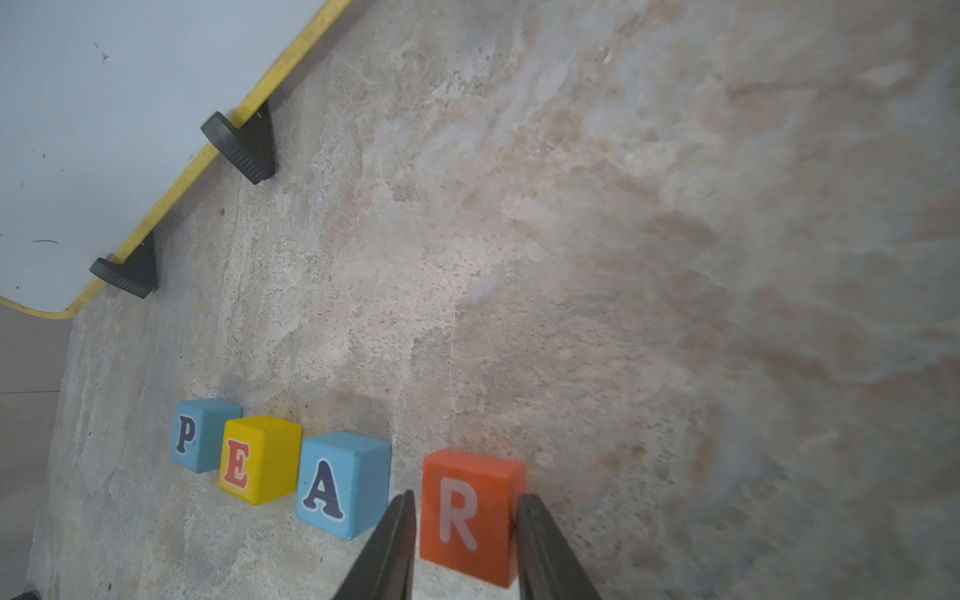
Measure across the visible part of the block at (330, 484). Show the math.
Physical size ≈ 3.5 cm
Opposite edges: (299, 482), (388, 489)
Apparent size = √((388 − 299)² + (489 − 482)²) = 89 px
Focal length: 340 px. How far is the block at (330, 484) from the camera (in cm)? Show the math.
Depth = focal length × physical size ÷ apparent size = 340 × 3.5 ÷ 89 = 13.4 cm
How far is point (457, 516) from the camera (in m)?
0.099
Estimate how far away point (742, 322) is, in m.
0.087
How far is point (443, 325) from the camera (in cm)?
13.0
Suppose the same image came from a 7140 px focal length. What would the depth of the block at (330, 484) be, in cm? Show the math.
Depth = focal length × physical size ÷ apparent size = 7140 × 3.5 ÷ 89 = 280.8 cm
